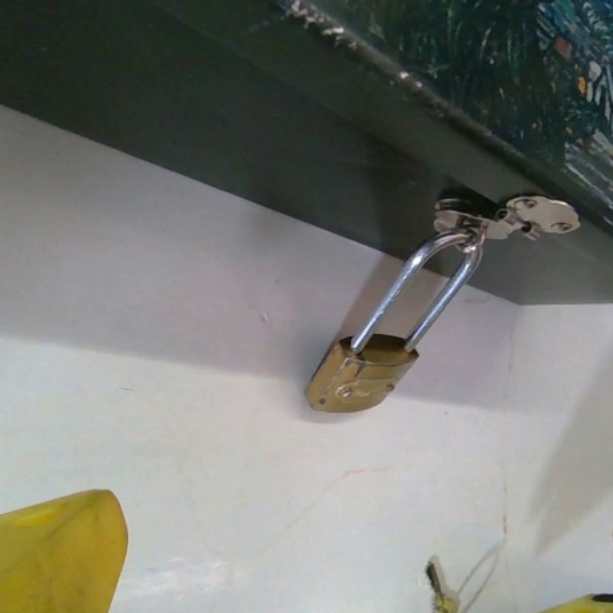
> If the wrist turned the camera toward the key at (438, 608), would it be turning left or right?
Right
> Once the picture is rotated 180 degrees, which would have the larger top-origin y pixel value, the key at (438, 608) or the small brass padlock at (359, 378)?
The small brass padlock
